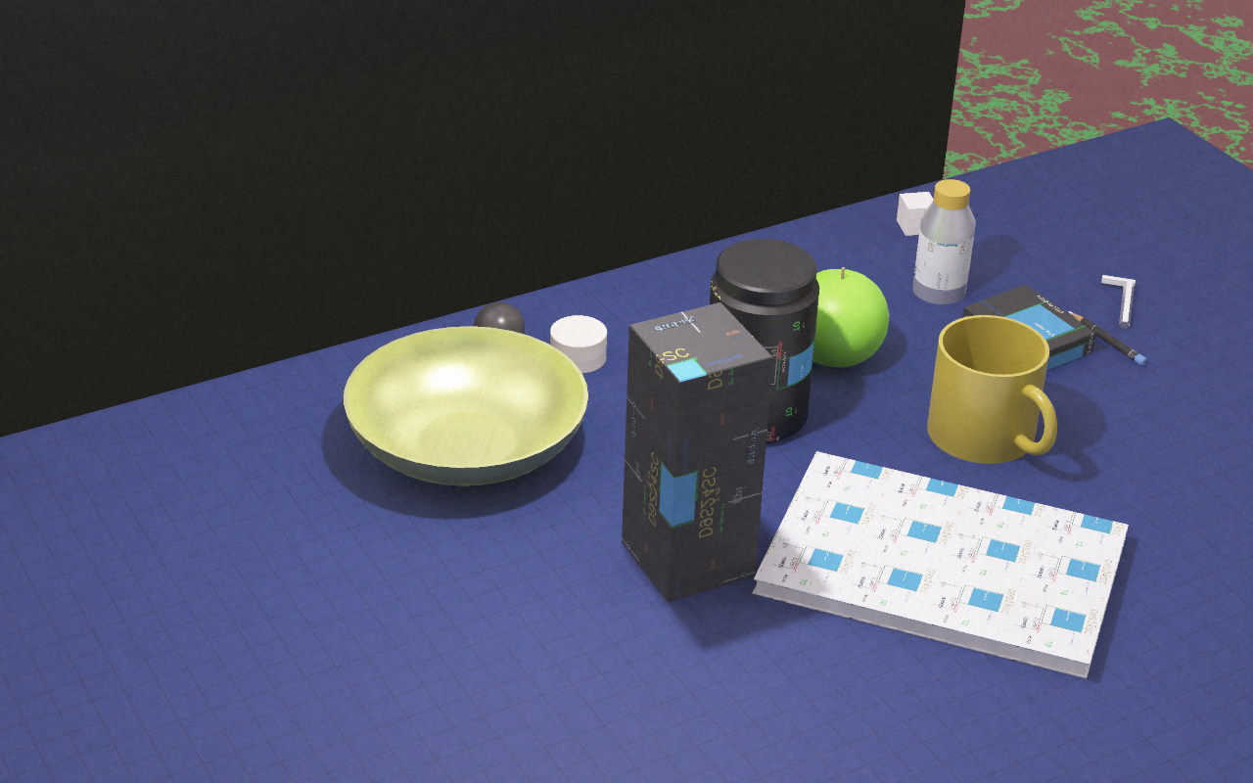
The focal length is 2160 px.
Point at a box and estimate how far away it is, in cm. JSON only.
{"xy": [694, 449], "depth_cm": 148.5}
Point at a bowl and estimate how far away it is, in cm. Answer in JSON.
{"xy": [465, 404], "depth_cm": 174.1}
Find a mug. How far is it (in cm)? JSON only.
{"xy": [987, 401], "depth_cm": 167.0}
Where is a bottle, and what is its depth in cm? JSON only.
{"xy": [945, 245], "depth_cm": 185.7}
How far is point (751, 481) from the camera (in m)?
1.527
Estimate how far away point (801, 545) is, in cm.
159.2
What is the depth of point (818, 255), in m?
1.953
